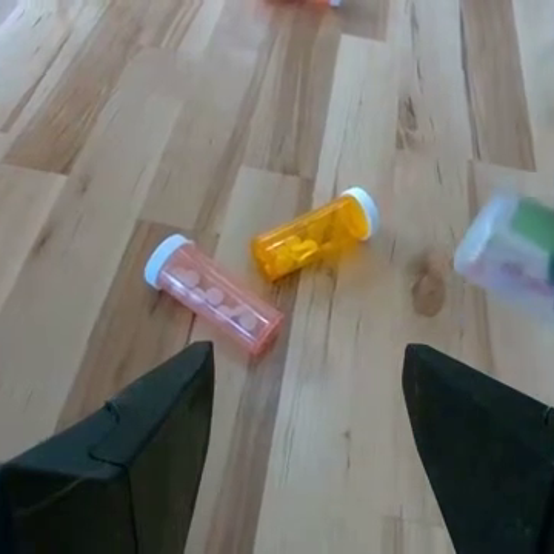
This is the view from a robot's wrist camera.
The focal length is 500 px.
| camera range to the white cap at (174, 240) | 23 centimetres |
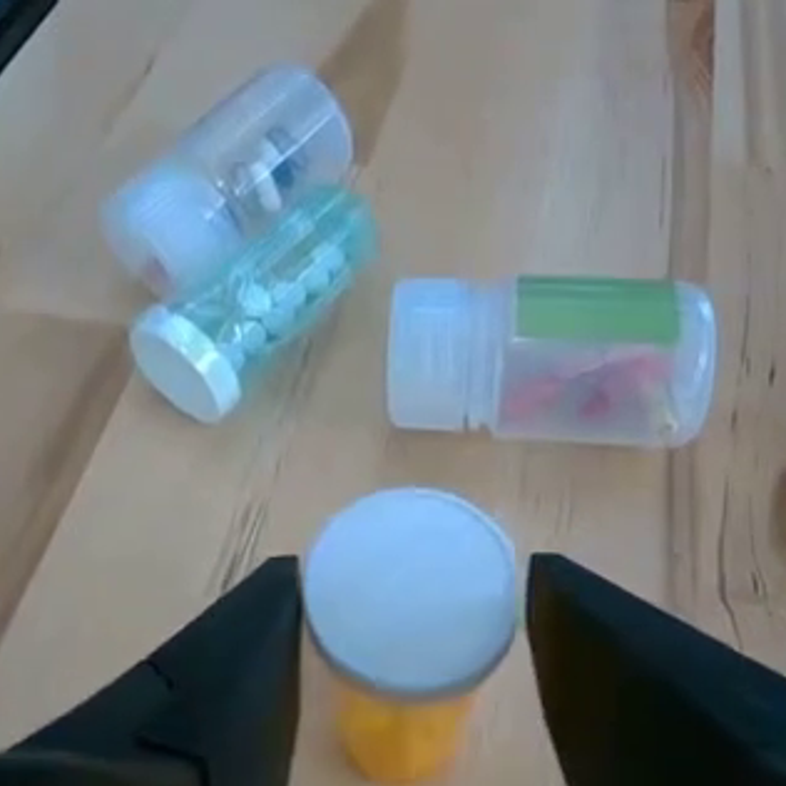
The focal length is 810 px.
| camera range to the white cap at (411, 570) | 9 centimetres |
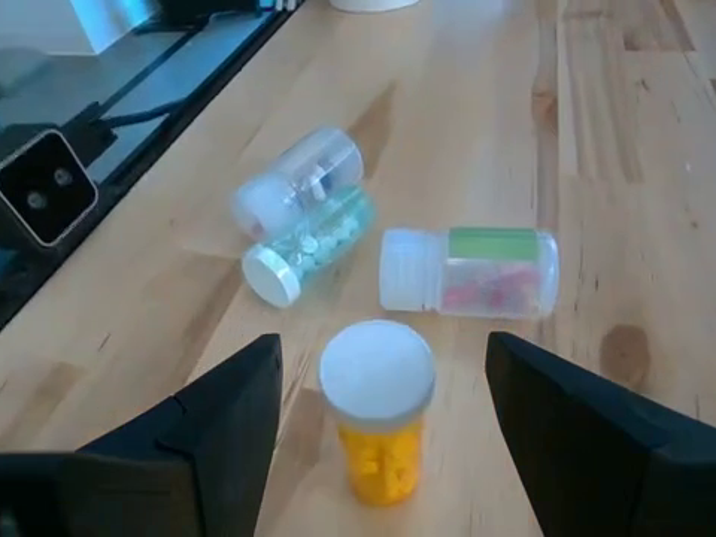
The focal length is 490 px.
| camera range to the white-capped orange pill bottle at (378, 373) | 11 centimetres |
